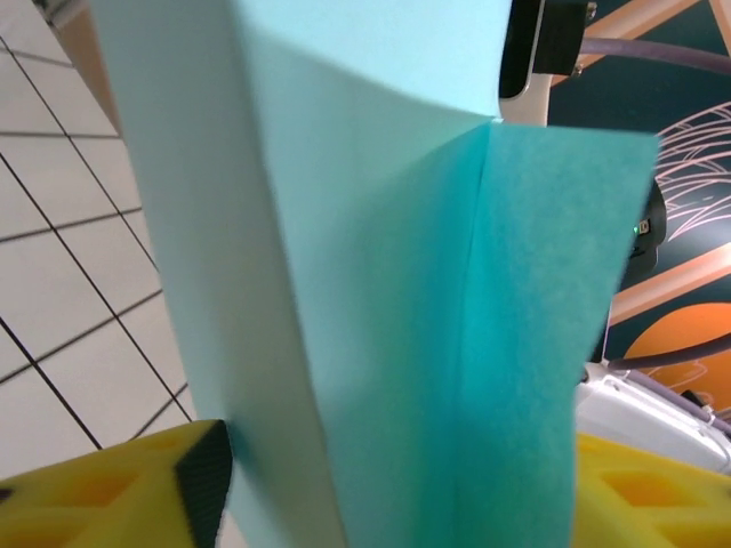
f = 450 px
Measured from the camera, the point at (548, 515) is 0.064 m away.
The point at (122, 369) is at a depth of 0.421 m.
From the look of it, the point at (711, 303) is 0.666 m from the camera.
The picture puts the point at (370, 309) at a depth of 0.067 m.
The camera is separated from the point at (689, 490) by 0.063 m.
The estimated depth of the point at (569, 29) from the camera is 0.151 m.
